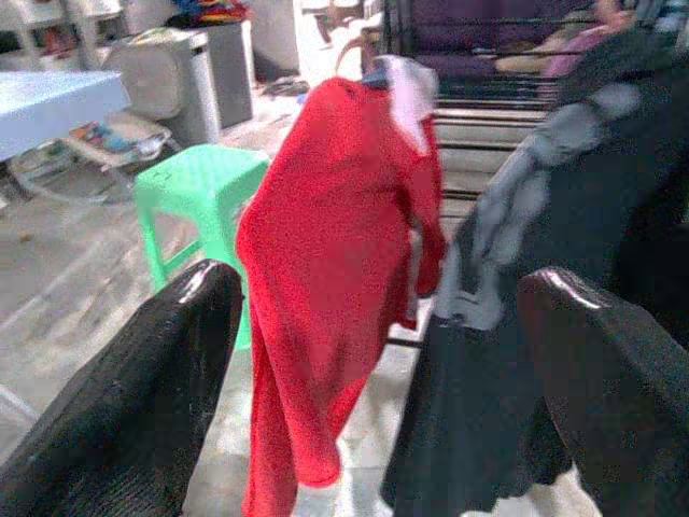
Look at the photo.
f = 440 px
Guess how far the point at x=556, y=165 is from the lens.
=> About 32.0 centimeters
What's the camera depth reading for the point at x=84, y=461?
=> About 5.4 centimeters
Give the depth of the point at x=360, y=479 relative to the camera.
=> About 82.7 centimeters
